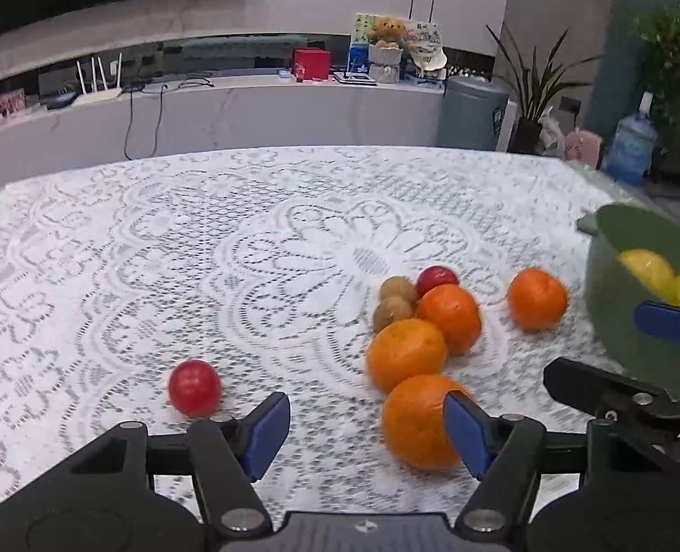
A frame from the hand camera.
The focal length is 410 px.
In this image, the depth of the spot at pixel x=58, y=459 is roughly 17 cm.
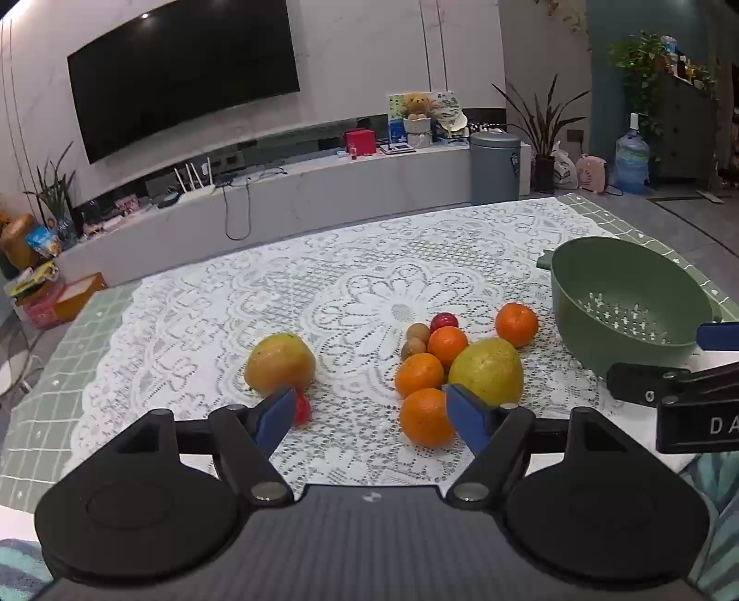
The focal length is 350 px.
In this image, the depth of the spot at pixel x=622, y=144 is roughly 170 cm.
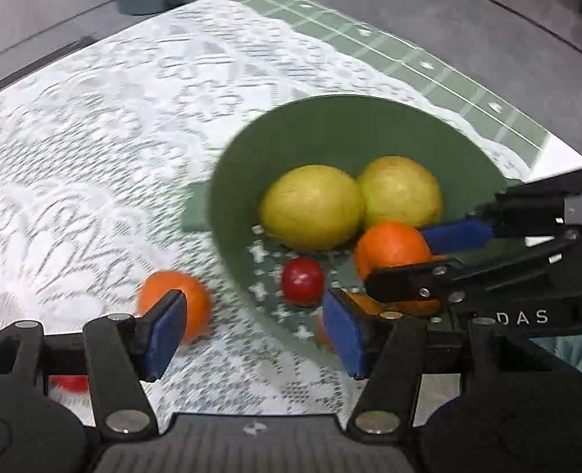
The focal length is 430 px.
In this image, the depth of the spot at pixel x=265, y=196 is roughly 28 cm.
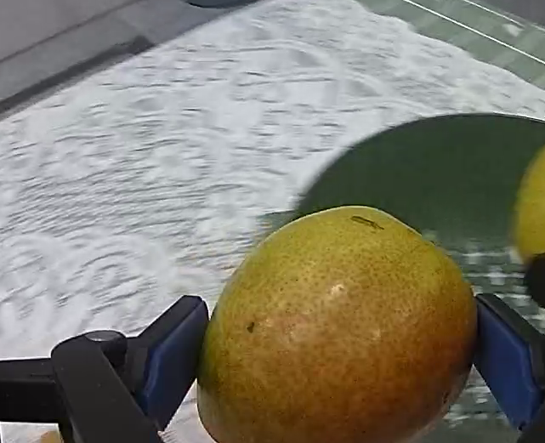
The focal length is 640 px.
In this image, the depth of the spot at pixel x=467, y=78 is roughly 51 cm.
